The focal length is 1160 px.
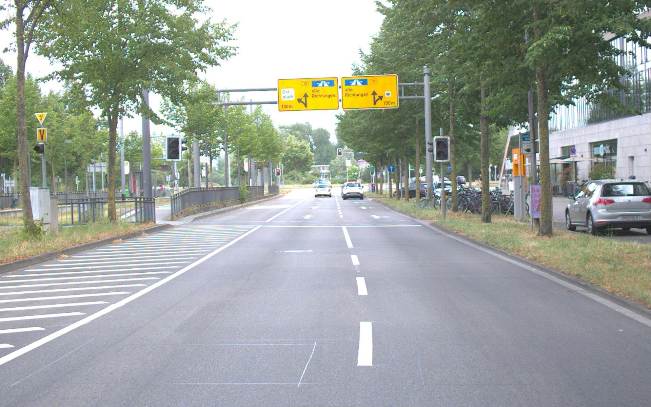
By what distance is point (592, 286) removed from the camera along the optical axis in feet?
52.5

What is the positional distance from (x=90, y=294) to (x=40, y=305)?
139 cm

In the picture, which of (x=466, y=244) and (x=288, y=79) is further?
(x=288, y=79)

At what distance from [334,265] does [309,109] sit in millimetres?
40874

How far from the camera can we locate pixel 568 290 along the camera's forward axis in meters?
16.0

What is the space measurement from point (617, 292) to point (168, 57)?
74.7 ft

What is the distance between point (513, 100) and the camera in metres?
34.2

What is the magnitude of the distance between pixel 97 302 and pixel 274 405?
727 cm

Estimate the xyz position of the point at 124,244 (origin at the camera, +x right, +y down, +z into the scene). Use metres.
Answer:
(-4.91, 1.11, 28.69)

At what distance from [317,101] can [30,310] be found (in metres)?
48.2

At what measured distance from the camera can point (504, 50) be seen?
30036 mm

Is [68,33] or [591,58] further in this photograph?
[68,33]

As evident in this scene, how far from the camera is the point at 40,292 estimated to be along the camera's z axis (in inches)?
638

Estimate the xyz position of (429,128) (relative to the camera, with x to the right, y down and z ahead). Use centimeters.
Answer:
(613, -409, 6706)

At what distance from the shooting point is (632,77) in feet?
85.8

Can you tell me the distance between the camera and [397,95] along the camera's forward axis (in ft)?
202

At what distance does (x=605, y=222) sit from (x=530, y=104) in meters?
6.71

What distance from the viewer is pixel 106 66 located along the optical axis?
34488 millimetres

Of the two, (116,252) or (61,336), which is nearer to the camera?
(61,336)

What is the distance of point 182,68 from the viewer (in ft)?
113

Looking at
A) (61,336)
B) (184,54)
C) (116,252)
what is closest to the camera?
(61,336)

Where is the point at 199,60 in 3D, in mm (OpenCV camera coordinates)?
(-3744, -4191, 35255)

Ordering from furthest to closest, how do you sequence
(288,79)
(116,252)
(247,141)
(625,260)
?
(247,141) → (288,79) → (116,252) → (625,260)
